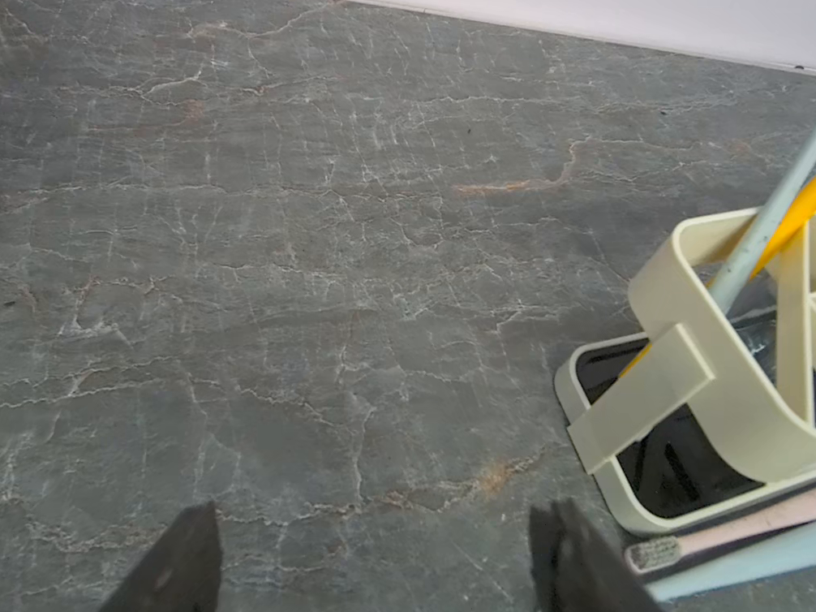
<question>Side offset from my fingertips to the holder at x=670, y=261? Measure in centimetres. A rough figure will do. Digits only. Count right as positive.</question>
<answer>+11</answer>
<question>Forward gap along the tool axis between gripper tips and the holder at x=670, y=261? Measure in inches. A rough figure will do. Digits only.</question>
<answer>4</answer>
